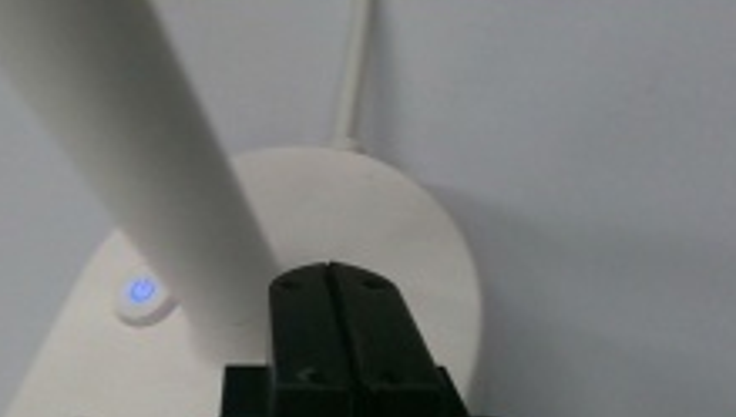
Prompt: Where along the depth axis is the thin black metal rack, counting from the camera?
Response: no thin black metal rack in view

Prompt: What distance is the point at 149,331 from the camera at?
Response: about 6.2 in

